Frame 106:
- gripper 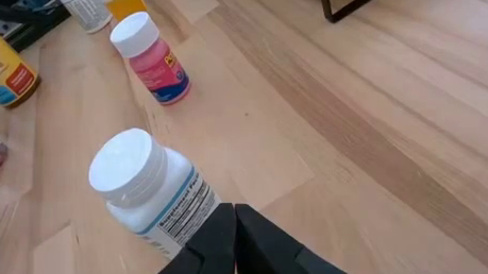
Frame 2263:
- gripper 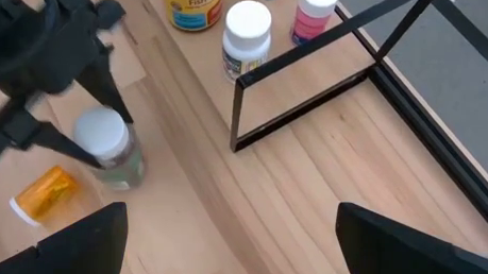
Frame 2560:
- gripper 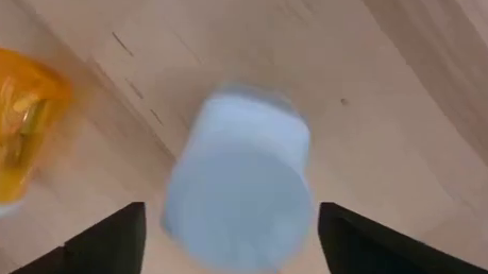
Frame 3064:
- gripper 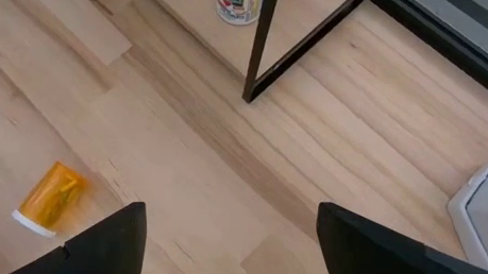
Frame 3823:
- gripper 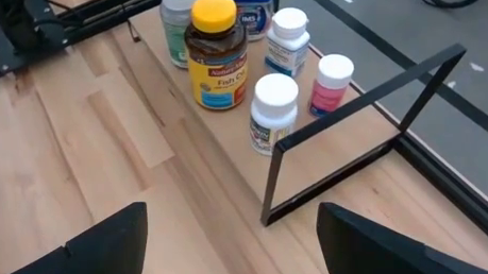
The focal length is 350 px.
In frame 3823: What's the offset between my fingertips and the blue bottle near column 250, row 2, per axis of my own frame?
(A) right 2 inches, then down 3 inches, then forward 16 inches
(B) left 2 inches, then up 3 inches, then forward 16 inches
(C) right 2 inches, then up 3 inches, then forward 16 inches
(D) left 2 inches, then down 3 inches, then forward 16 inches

C

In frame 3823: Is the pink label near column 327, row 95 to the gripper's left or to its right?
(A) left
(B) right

B

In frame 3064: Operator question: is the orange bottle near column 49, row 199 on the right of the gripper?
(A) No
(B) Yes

A

